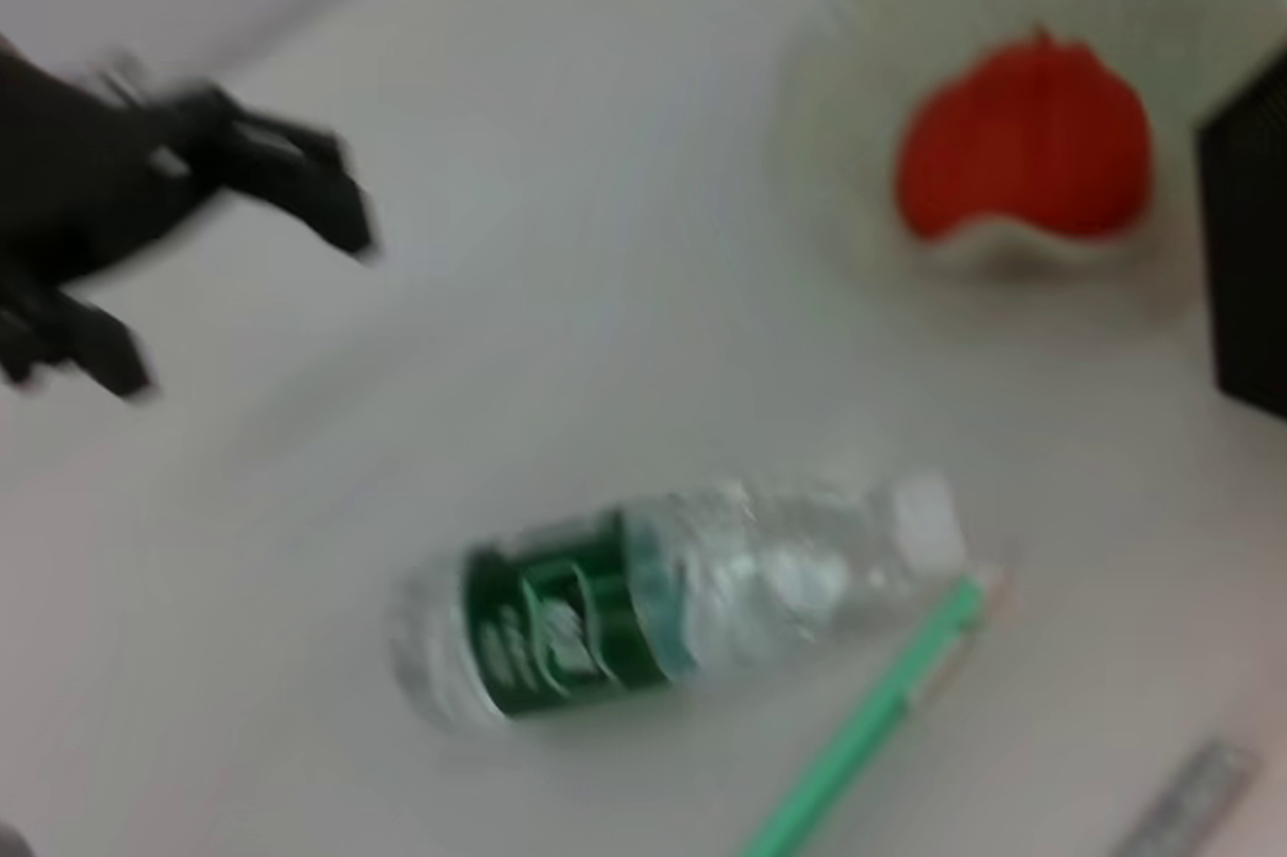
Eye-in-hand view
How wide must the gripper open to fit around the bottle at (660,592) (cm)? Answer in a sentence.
In reality, the bottle at (660,592) is 5.6 cm wide.
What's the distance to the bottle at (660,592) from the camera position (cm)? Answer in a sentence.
From the viewpoint of this photo, the bottle at (660,592) is 40.5 cm away.
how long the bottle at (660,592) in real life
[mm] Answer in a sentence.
The estimated length of the bottle at (660,592) is 183 mm.
